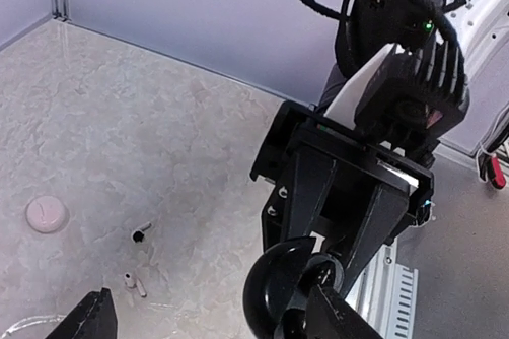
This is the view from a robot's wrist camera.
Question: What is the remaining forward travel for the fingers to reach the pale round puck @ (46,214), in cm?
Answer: That'd be 24.9 centimeters.

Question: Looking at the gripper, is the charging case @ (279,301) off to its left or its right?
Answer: The answer is right.

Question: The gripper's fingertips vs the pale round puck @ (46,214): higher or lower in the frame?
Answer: The gripper's fingertips are lower in the frame.

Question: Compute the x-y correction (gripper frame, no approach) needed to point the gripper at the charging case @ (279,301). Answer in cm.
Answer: To center the charging case @ (279,301) on the tool axis, the gripper moves 2.5 centimeters to the right and 2.1 centimeters down.

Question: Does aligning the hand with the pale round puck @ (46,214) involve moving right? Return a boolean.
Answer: false

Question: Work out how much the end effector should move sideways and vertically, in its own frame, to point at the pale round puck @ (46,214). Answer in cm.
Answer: Move 19.2 centimeters to the left and 17.7 centimeters down.

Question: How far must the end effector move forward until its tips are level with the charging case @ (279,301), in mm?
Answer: Something like 16 millimeters.

